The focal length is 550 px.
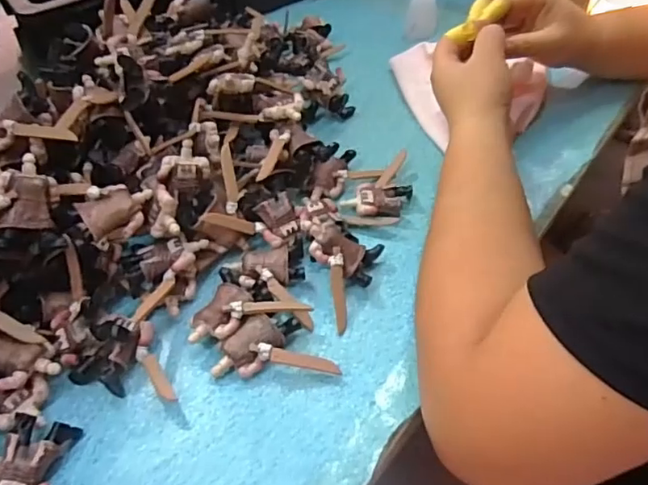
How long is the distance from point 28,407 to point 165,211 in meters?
0.142

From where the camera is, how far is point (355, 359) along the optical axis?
14.39 inches

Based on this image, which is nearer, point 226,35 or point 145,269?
point 145,269

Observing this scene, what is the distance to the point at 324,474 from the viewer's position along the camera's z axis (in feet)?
1.046

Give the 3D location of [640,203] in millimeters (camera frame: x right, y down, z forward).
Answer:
(150, -19, 258)

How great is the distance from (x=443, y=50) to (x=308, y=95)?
0.136 m

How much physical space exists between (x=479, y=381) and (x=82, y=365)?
23.7 centimetres

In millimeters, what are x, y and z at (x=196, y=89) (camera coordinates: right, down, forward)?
(-112, -137, 477)

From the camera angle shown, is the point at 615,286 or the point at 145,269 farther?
the point at 145,269

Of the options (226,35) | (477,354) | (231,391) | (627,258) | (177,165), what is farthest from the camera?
(226,35)

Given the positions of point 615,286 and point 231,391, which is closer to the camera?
point 615,286

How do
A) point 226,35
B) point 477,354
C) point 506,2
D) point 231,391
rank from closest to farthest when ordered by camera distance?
point 477,354, point 231,391, point 506,2, point 226,35

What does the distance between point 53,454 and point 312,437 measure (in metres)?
0.145

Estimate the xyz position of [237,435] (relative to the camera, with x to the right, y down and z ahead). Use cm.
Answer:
(-5.0, 11.2, 33.1)

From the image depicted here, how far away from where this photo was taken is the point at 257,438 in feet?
1.085

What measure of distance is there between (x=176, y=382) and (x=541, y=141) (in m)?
0.388

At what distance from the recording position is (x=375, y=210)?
43.2 centimetres

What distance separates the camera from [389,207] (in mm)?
434

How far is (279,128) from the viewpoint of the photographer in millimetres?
454

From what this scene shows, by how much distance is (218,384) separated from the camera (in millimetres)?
354

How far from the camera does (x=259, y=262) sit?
0.395 meters

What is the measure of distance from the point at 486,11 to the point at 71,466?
45.6 centimetres

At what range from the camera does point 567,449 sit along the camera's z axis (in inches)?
10.99
